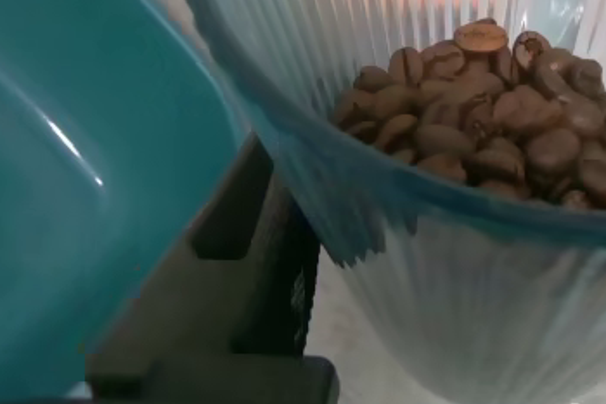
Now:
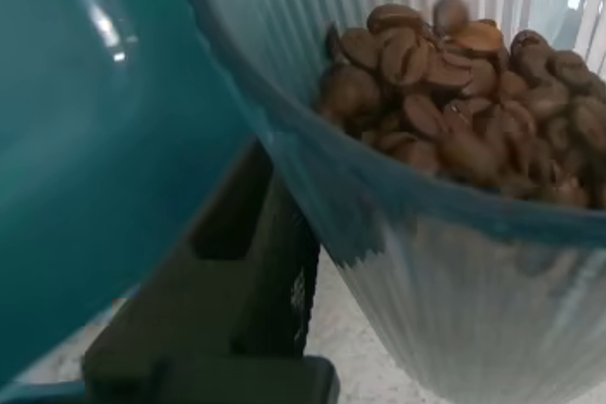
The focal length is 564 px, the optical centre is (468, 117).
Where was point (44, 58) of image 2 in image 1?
[45, 200]
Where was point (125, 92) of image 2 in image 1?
[114, 213]
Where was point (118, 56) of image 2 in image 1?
[104, 185]
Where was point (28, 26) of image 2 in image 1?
[29, 179]
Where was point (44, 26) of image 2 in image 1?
[41, 176]
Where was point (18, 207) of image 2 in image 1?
[37, 324]
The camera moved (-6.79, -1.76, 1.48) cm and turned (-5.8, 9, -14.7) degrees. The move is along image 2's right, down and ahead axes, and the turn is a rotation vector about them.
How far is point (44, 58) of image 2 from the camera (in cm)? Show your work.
Same point in image 1: (45, 200)
Lens distortion: too large to triangulate
Estimated depth ≈ 18.5 cm
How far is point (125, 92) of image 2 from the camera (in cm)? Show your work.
Same point in image 1: (114, 213)
Lens distortion: small
Corrected for the turn = (114, 213) rotated by (5.8, -9, 14.7) degrees = (-29, 48)
Disparity in x = -29 − 125 = -154 px
Pixels from centre = -29 − 468 = -497 px
Depth = (focal length × move right − pixels from centre × move ahead) / disparity = (564 × (-6.79) − (-497) × 1.48) / (-154) = (-3829.56 − (-735.56)) / (-154) = -3094 / (-154) = 20.1 cm
